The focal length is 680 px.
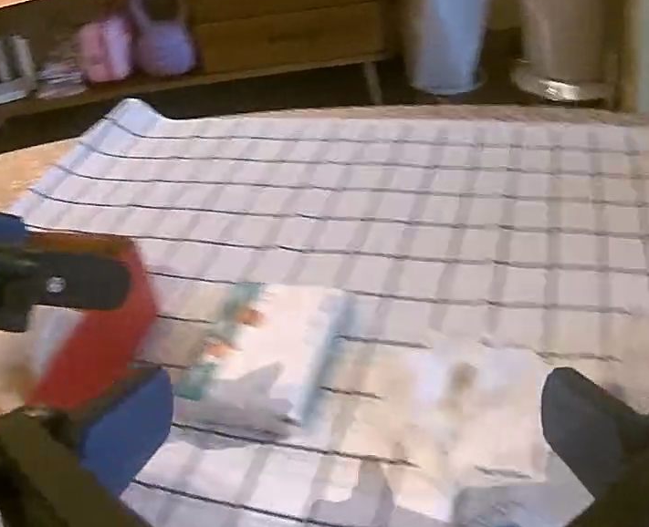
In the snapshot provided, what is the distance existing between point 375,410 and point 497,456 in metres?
0.080

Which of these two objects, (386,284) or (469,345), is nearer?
(469,345)

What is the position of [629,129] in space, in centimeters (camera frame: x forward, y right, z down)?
(64.6, 31.6, -13.7)

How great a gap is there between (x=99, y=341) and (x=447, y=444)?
8.96 inches

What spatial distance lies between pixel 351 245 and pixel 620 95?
1397 millimetres

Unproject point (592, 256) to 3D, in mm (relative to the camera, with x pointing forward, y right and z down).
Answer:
(491, 204, -3)

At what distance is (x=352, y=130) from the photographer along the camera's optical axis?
711 mm

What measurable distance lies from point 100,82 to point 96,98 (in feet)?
0.159

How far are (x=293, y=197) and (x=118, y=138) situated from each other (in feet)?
0.893

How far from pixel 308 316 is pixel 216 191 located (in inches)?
9.46

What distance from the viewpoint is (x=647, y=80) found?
1.548m

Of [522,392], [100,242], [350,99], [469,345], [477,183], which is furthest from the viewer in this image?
[350,99]

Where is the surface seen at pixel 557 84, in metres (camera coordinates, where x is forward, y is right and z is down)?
(1.798, 0.659, -0.505)

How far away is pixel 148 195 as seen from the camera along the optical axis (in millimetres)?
657

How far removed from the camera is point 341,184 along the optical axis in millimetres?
628

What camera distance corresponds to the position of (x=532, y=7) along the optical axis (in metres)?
1.737

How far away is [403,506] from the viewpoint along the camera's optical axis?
0.344m

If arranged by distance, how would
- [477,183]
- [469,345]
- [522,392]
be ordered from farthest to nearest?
1. [477,183]
2. [469,345]
3. [522,392]

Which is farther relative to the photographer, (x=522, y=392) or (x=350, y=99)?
(x=350, y=99)

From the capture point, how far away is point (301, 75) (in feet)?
6.421

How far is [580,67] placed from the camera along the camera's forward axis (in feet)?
5.730

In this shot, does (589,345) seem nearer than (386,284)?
Yes

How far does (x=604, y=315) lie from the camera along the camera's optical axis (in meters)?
0.436
